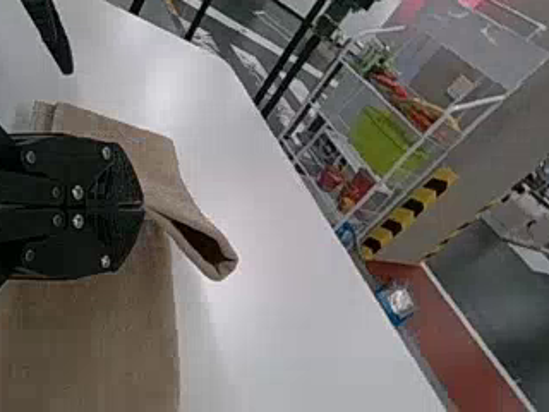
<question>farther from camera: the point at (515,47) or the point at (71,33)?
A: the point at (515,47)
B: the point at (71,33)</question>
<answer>A: the point at (515,47)</answer>
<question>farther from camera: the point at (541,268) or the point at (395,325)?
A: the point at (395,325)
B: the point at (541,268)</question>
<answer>B: the point at (541,268)</answer>
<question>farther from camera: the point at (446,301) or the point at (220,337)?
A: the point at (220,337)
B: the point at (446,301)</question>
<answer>B: the point at (446,301)</answer>
